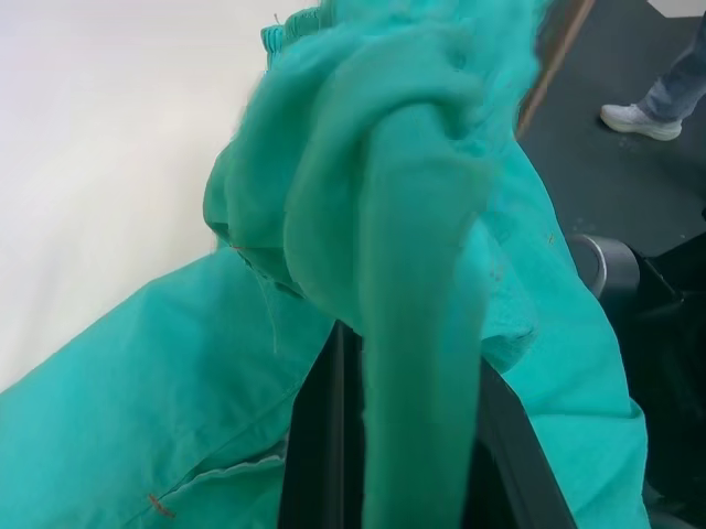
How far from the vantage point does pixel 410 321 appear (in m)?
0.065

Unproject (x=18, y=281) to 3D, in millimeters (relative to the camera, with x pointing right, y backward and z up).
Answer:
(-156, -201, -6)

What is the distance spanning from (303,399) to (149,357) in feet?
0.344

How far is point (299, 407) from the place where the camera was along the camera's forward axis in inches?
2.71

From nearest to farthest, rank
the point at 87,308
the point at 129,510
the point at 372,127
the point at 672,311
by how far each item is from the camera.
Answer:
the point at 372,127, the point at 129,510, the point at 87,308, the point at 672,311

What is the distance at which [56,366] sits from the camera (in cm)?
15.6

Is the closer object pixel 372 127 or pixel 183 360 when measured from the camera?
pixel 372 127

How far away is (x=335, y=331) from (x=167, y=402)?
0.096 m

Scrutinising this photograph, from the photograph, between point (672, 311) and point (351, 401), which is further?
point (672, 311)

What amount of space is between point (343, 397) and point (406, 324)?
1.6 centimetres

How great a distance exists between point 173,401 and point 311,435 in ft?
0.314

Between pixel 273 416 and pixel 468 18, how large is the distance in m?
0.114

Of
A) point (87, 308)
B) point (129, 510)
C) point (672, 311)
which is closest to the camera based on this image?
point (129, 510)

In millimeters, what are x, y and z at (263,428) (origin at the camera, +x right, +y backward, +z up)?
(-27, -131, -49)

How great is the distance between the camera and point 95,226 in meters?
0.221

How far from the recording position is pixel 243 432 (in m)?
0.133

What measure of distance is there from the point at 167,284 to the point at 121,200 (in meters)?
0.091

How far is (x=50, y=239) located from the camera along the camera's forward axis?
0.704 ft

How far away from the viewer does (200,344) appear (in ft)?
0.498

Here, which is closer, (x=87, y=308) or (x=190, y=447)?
(x=190, y=447)

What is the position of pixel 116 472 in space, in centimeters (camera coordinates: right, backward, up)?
(-7.5, -13.7, -6.6)

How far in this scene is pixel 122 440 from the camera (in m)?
0.141

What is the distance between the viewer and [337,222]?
65 mm
